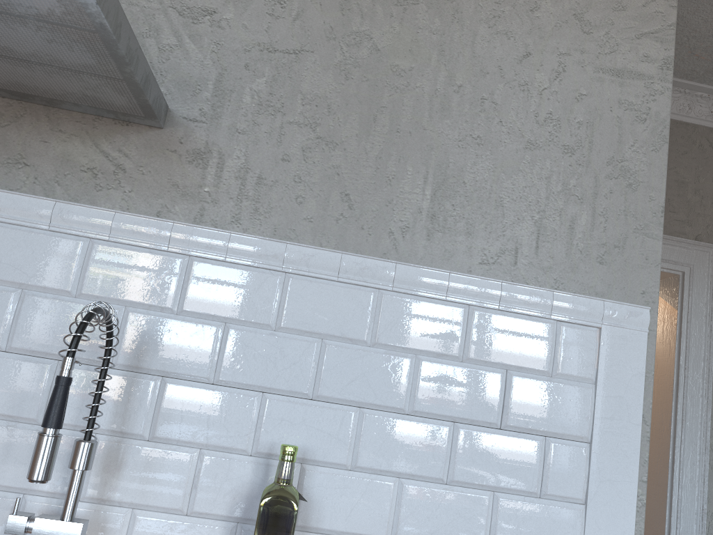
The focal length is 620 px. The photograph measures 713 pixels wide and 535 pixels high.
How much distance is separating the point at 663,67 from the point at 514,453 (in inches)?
38.6

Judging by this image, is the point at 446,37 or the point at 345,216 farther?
the point at 446,37

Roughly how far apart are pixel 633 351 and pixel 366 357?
1.86 feet

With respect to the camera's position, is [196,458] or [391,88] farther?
[391,88]

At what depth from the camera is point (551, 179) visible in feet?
4.57

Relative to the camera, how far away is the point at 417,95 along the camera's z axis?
4.55ft

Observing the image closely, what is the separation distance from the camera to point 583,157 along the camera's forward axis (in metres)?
1.41

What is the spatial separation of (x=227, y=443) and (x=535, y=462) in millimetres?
602

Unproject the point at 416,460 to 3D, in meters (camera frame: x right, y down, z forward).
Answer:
(0.07, 0.37, 1.20)

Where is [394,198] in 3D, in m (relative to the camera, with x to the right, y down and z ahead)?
(0.02, -0.15, 1.34)

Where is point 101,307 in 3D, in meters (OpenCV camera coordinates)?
(-0.44, 0.06, 0.97)

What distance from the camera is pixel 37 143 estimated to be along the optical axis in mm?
1255

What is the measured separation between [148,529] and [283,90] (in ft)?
3.00

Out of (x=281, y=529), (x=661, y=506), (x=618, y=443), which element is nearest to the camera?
(x=281, y=529)

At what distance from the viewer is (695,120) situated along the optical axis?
3.75m

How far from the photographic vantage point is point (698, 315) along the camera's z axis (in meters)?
3.50

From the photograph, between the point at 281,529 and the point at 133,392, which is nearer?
the point at 281,529

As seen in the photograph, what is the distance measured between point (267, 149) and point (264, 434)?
59cm

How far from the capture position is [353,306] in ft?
4.05

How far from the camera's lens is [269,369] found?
1192 millimetres

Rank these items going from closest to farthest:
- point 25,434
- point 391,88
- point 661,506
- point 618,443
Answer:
point 25,434
point 618,443
point 391,88
point 661,506

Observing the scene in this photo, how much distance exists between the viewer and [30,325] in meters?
1.15

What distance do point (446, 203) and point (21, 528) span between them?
0.98 meters
